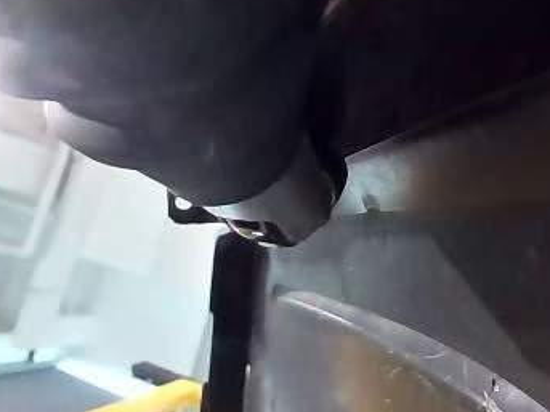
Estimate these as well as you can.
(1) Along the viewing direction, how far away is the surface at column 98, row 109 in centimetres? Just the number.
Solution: 8
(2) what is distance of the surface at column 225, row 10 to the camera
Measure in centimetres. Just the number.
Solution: 7
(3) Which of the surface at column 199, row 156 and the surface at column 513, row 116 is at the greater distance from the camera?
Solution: surface at column 513, row 116
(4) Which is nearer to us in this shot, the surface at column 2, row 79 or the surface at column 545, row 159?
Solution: surface at column 2, row 79
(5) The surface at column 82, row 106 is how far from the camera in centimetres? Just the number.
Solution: 8
